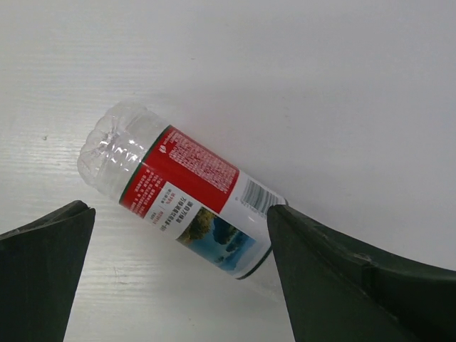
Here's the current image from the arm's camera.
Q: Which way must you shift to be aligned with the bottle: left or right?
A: left
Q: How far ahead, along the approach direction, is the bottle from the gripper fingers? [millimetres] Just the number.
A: 34
